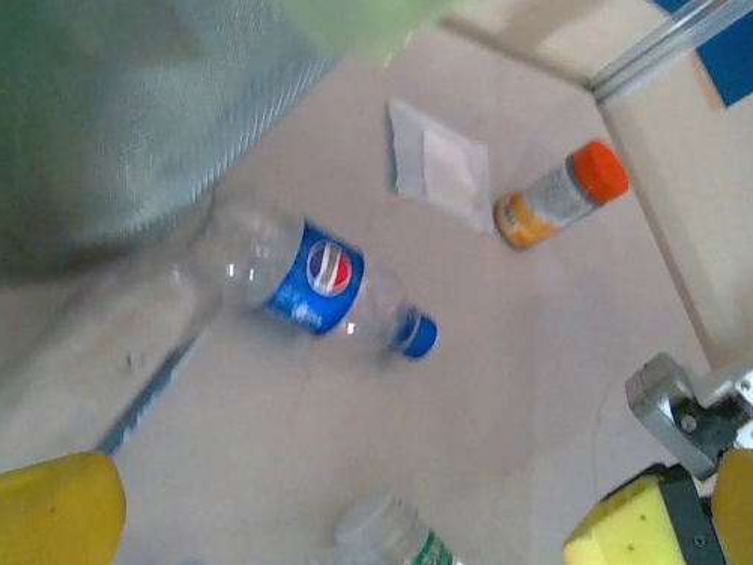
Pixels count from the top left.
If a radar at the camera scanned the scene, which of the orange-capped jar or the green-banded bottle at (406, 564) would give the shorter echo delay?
The green-banded bottle
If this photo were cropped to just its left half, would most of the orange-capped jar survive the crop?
No
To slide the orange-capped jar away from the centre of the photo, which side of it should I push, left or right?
Left
